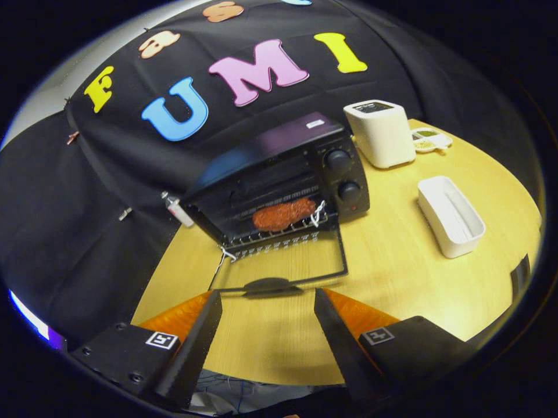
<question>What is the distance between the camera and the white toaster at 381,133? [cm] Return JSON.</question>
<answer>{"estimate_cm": 34.1}</answer>
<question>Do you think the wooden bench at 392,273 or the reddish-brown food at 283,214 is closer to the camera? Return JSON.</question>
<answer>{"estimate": "wooden bench"}</answer>
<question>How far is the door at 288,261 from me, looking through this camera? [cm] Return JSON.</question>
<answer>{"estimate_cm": 33.9}</answer>
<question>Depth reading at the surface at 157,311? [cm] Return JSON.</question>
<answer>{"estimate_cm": 38.6}</answer>
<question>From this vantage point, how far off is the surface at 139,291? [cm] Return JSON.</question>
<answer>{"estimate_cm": 70.2}</answer>
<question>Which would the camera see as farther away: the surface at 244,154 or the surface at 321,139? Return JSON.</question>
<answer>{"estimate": "surface at 244,154"}</answer>
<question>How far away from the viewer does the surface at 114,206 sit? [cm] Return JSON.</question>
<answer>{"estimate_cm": 74.1}</answer>
